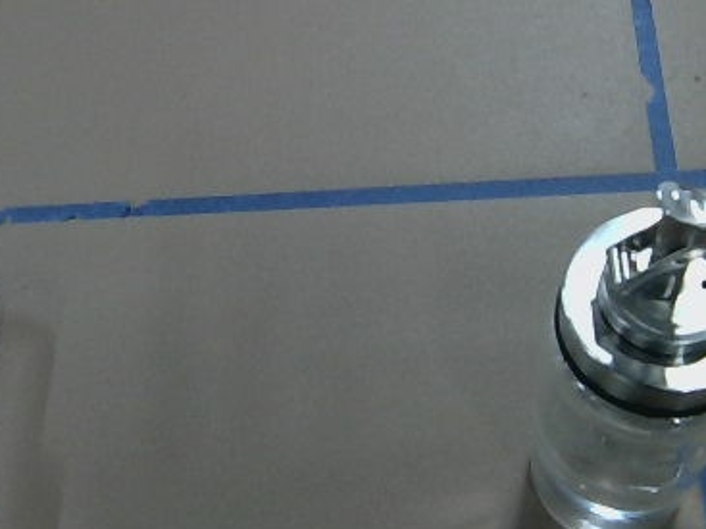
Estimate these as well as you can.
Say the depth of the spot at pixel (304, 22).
49.2cm
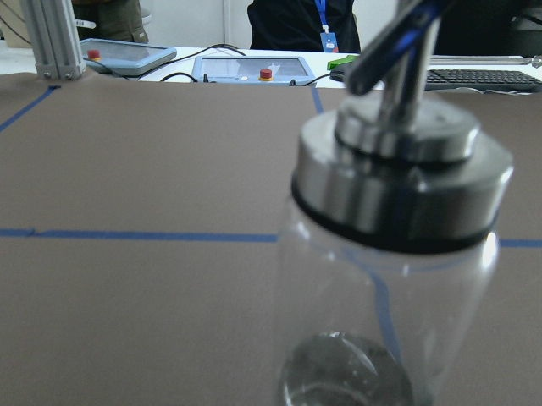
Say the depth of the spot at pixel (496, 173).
15.8cm
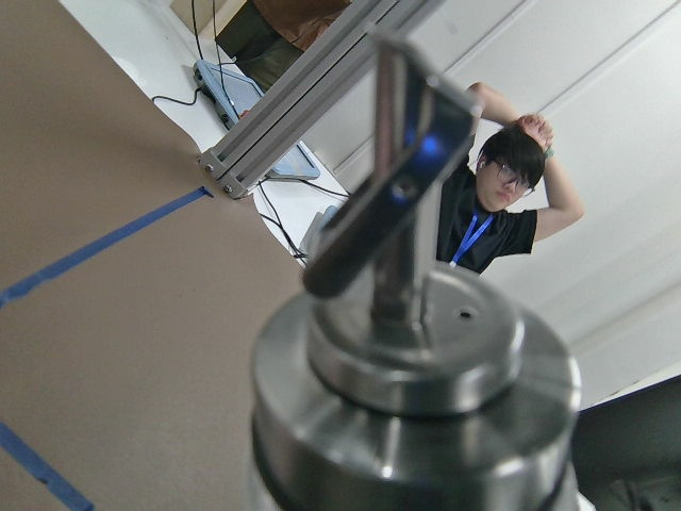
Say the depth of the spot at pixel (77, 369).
32.0cm
